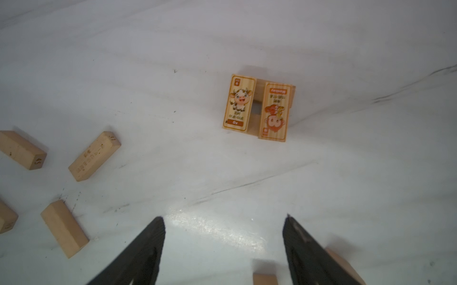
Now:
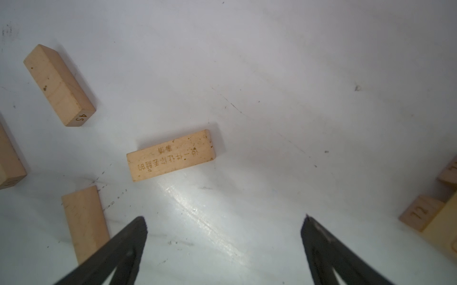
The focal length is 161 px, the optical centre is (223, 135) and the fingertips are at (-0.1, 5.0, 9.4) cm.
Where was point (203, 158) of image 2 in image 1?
[110, 147]
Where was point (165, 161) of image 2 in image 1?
[89, 160]
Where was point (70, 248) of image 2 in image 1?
[60, 250]
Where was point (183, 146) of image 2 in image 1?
[95, 146]
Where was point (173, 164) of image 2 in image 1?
[94, 159]
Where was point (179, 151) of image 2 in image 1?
[94, 150]
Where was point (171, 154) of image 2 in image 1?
[91, 154]
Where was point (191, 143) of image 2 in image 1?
[99, 142]
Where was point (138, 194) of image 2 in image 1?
[87, 190]
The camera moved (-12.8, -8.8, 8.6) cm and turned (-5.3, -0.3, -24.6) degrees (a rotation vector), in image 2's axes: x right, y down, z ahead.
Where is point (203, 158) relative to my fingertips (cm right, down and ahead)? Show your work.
Same point in image 1: (110, 147)
Lens distortion: small
Without the rotation = (110, 147) rotated by (5.3, 0.3, 24.6) degrees = (118, 84)
Disparity in x = 118 − 203 = -85 px
Pixels from centre = 118 − 223 = -105 px
Depth = (focal length × move right − pixels from centre × move ahead) / disparity = (161 × (-12.8) − (-105) × 8.6) / (-85) = (-2060.8 − (-903)) / (-85) = -1157.8 / (-85) = 13.6 cm
Right of the camera = (x − centre x) × depth / focal length = (203 − 223) × 13.6 / 161 = -1.7 cm
Down from the camera = (y − centre y) × depth / focal length = (158 − 135) × 13.6 / 161 = 1.9 cm
From the fingertips = (right, down, depth) − fingertips = (-1.7, 1.9, 13.6) − (-0.1, 5.0, 9.4) = (-1.6, -3.1, 4.2) cm
Between the fingers? no
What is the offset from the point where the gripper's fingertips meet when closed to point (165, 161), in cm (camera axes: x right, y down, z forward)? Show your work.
Same point in image 1: (89, 160)
Lens distortion: small
Without the rotation = (89, 160) rotated by (5.3, 0.3, 24.6) degrees = (94, 88)
Disparity in y = 88 − 161 = -73 px
Pixels from centre = 88 − 135 = -47 px
Depth = (focal length × move down − pixels from centre × move ahead) / disparity = (161 × (-8.8) − (-47) × 8.6) / (-73) = (-1416.8 − (-404.2)) / (-73) = -1012.6 / (-73) = 13.9 cm
Right of the camera = (x − centre x) × depth / focal length = (165 − 223) × 13.9 / 161 = -5.0 cm
Down from the camera = (y − centre y) × depth / focal length = (161 − 135) × 13.9 / 161 = 2.2 cm
From the fingertips = (right, down, depth) − fingertips = (-5.0, 2.2, 13.9) − (-0.1, 5.0, 9.4) = (-4.9, -2.8, 4.5) cm
Between the fingers? no
